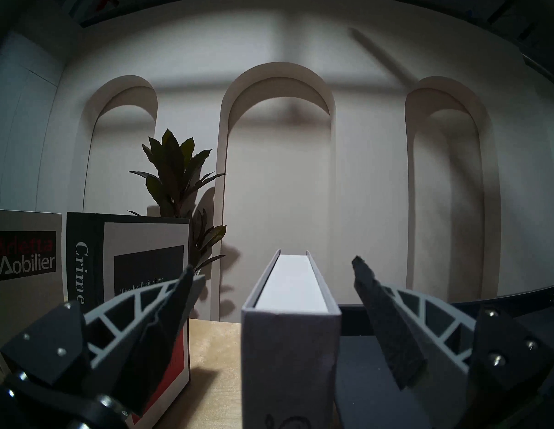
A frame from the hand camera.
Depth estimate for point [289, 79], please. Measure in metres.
1.71 meters

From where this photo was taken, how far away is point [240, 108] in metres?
1.72 meters

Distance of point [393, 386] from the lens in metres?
0.23 meters

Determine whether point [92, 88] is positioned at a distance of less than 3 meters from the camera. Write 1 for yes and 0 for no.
1

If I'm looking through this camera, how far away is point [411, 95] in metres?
1.64 meters

